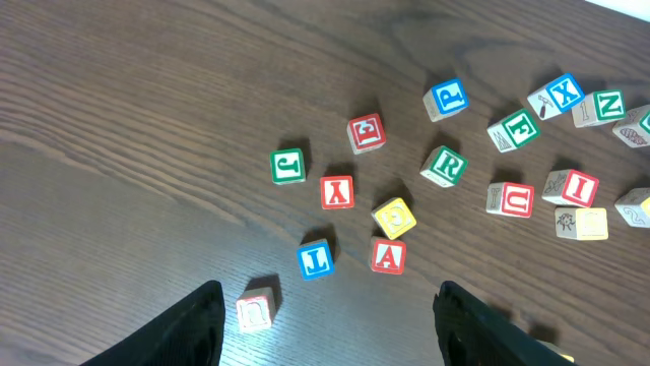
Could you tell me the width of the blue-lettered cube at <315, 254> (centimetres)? 3.1 centimetres
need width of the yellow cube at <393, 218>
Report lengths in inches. 1.2 inches
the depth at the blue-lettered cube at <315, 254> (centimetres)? 30.9 centimetres
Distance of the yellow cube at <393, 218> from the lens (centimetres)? 31.2 centimetres
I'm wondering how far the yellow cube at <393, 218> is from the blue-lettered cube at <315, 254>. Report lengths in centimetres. 8.1 centimetres
